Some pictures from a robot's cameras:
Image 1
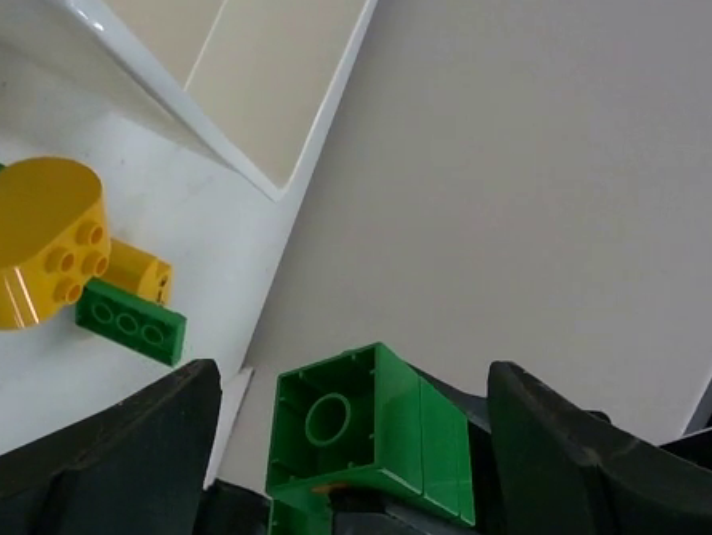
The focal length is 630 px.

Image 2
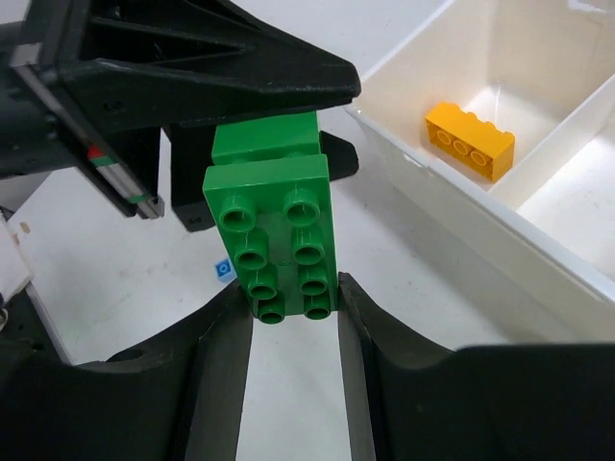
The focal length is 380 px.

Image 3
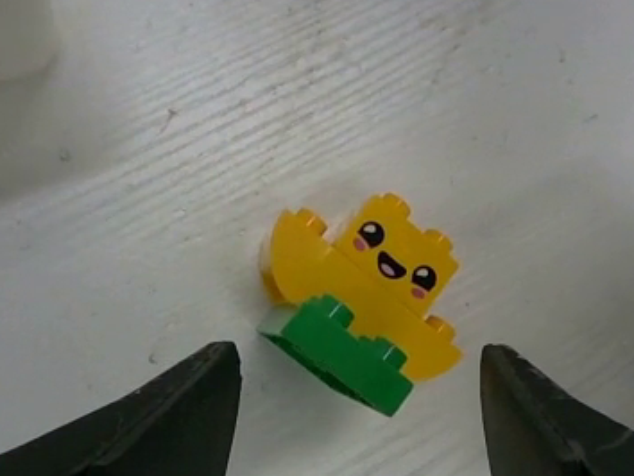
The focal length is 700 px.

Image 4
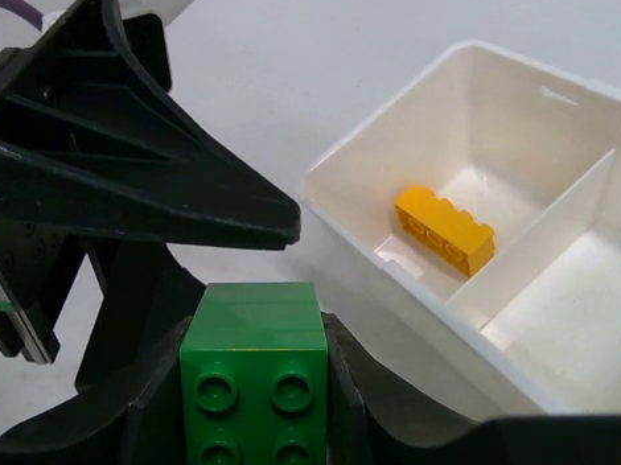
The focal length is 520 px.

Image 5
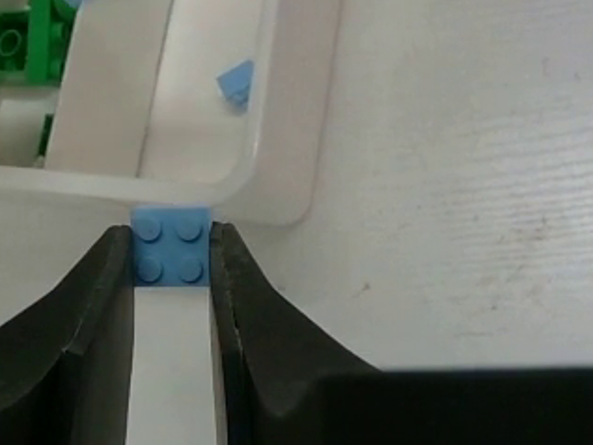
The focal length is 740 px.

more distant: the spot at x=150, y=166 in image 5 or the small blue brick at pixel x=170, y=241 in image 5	The spot at x=150, y=166 in image 5
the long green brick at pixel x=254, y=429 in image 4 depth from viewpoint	10.9 cm
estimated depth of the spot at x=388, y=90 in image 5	28.8 cm
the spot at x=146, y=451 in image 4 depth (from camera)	7.9 cm
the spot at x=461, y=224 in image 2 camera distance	23.3 cm
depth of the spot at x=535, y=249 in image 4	28.1 cm
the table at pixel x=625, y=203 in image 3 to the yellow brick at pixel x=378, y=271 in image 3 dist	10.8 cm
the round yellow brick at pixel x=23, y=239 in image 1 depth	21.4 cm
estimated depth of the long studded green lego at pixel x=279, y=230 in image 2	10.5 cm
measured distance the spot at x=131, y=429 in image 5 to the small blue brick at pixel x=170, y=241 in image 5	17.8 cm
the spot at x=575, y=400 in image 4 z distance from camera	26.9 cm
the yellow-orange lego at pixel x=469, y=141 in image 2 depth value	25.9 cm
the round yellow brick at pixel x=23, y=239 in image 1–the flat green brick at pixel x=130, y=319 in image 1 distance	14.4 cm
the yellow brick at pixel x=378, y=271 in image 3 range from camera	18.9 cm
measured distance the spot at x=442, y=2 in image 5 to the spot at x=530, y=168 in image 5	7.3 cm
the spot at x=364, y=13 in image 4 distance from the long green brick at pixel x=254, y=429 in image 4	49.3 cm
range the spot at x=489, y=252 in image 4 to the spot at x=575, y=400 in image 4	9.2 cm
